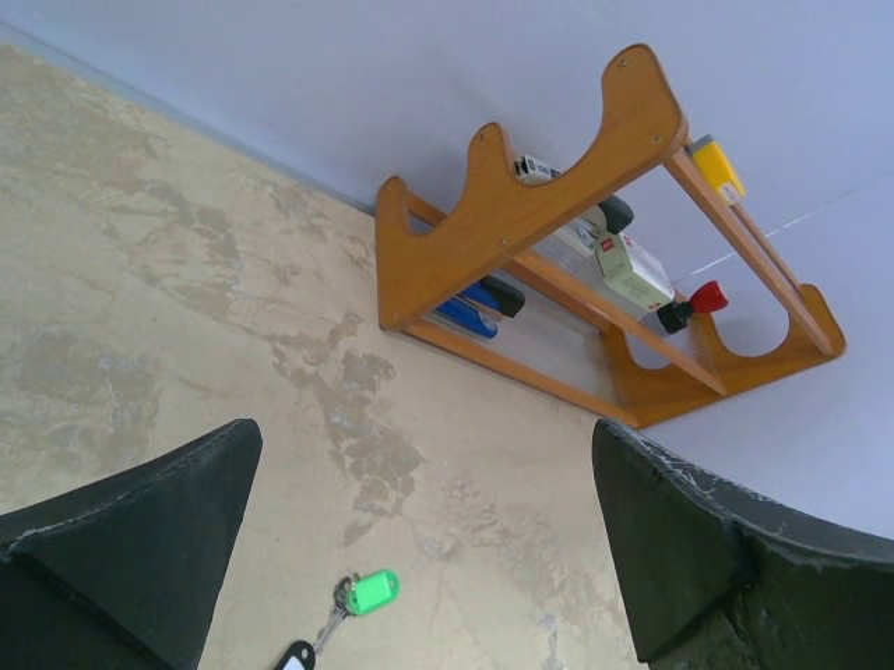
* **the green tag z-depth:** 39.3 cm
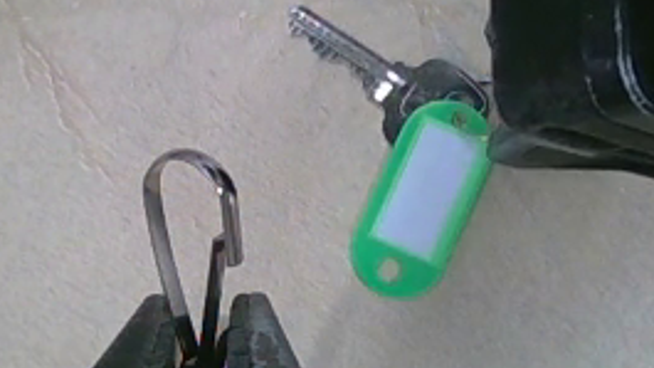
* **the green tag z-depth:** 22.5 cm
